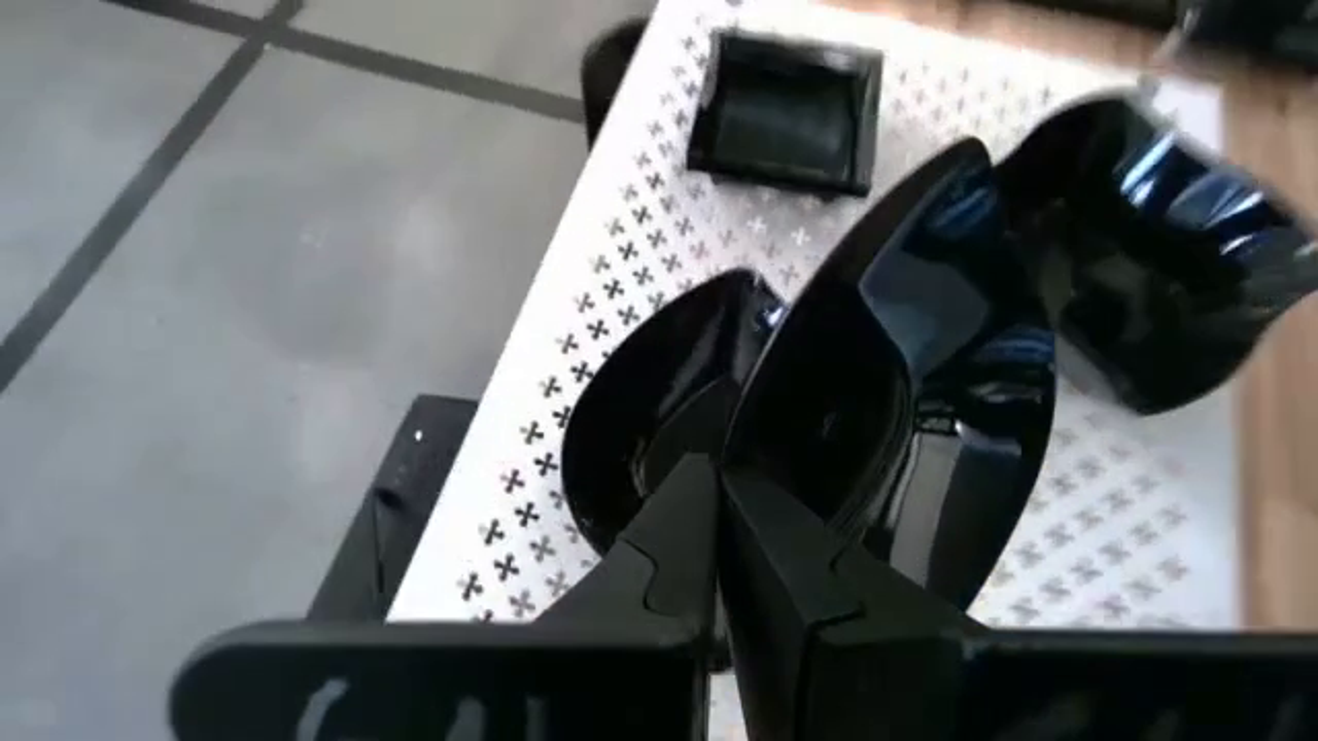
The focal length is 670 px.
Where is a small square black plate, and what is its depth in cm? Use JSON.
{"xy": [785, 126], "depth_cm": 23.6}
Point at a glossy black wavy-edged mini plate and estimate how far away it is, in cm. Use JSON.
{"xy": [1168, 250], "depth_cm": 21.3}
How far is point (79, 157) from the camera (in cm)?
153.8
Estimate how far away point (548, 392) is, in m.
0.210
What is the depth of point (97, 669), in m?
1.095
